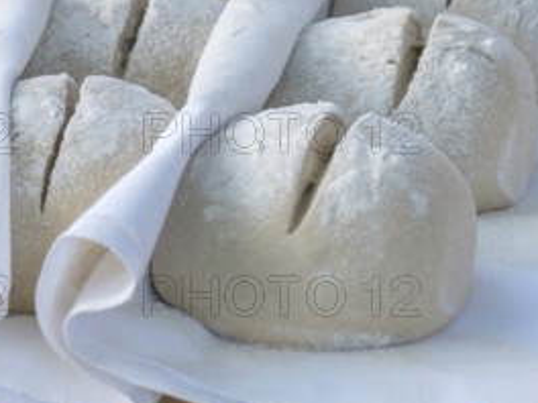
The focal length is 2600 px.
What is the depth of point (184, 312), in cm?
154.5
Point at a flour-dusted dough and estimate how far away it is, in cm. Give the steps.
Location: (318, 235)
Edges: (164, 231), (473, 235)
Span in pixels = √((473 − 164)² + (235 − 231)²) = 309 px
Physical span ≈ 18.0 cm
Depth = focal length × physical span ÷ span in pixels = 2600 × 18.0 ÷ 309 = 151.5 cm
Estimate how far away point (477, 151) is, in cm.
162.7
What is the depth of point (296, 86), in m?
1.670
